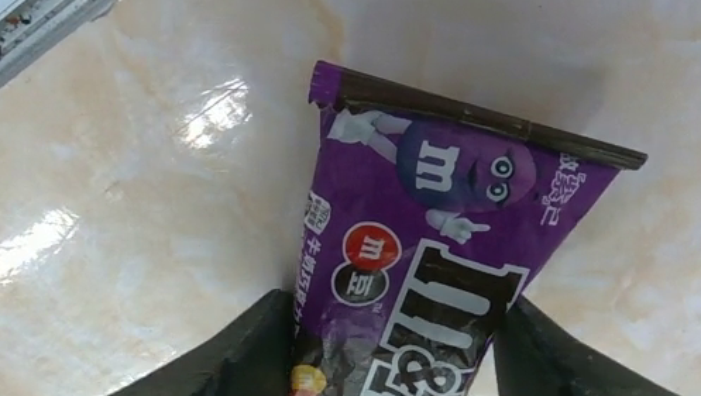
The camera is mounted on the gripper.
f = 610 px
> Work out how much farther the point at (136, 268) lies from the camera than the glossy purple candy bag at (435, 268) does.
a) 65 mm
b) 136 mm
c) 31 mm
c
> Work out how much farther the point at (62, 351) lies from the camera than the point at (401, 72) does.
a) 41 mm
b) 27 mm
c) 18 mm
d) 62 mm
a
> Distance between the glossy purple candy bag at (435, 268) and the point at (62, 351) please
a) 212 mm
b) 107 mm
b
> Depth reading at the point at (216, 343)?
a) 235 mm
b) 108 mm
b
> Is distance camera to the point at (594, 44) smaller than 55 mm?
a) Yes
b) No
b
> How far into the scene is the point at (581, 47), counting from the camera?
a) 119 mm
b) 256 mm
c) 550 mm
a
